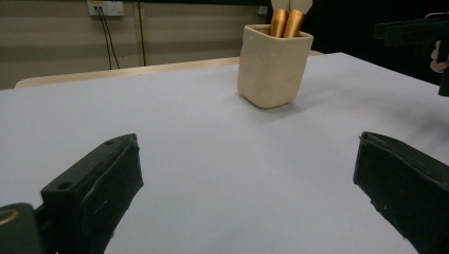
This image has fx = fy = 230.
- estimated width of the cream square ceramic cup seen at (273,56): 9.4 cm
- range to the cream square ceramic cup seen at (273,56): 30.5 cm
